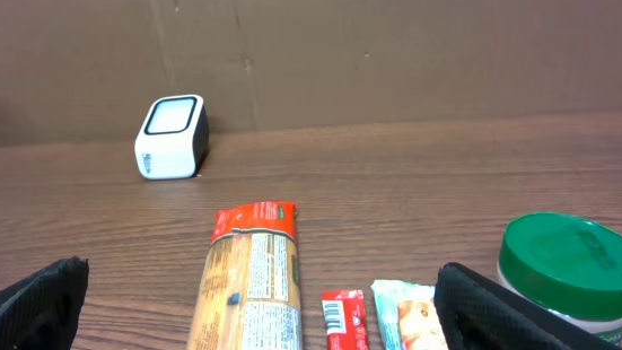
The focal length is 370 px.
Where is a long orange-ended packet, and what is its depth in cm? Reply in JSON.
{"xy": [252, 274], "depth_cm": 29.9}
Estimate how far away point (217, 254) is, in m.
0.337
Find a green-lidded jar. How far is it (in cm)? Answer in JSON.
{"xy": [567, 263], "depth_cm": 20.6}
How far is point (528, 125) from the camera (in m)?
0.517
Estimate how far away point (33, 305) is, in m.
0.075
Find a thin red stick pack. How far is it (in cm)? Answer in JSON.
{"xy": [344, 320], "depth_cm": 27.5}
